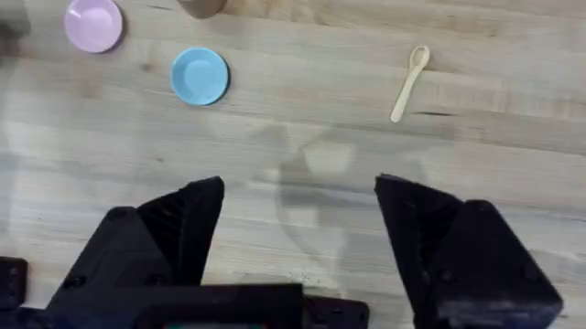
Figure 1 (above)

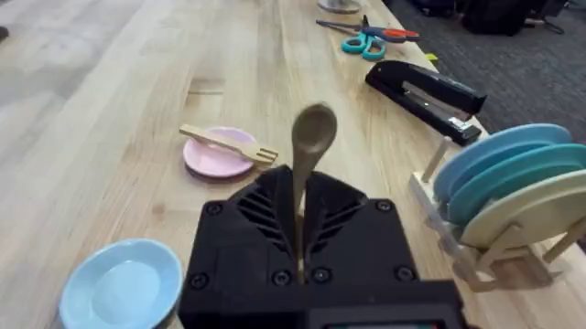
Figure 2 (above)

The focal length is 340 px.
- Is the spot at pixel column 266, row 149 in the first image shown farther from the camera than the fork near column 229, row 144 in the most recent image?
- Yep.
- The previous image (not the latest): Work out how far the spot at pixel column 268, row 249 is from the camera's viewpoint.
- 47.8 cm.
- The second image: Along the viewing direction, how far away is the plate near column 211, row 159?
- 35.1 cm.
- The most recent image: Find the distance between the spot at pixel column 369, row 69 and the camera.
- 55.8 cm.
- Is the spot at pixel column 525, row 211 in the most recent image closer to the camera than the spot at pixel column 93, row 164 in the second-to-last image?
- Yep.
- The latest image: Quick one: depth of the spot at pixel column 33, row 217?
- 28.3 cm.
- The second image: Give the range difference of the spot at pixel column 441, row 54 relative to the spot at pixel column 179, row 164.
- 244.0 cm.
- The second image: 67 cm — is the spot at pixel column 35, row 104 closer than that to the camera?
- Yep.
